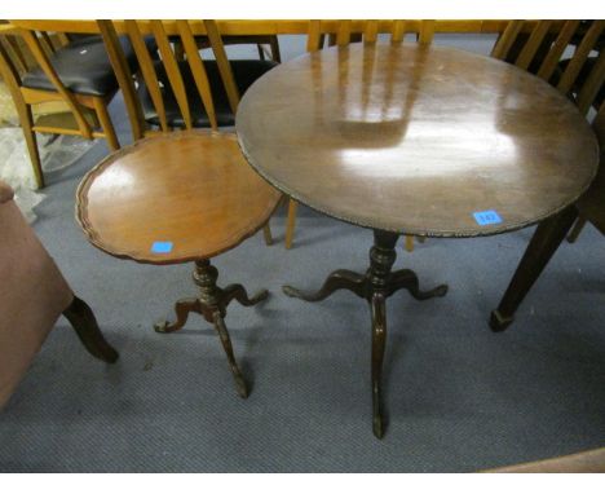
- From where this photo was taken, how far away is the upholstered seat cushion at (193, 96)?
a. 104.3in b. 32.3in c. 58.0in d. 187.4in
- c.
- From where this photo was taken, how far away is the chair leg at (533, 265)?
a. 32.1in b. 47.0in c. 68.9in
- b.
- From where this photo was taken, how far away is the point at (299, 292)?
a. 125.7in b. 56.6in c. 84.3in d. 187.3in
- b.
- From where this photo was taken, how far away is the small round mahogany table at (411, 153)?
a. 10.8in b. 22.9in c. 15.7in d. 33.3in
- d.
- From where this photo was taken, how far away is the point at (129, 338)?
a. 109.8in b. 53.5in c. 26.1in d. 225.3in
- b.
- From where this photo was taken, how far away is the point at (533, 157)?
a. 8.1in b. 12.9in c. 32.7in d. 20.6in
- c.
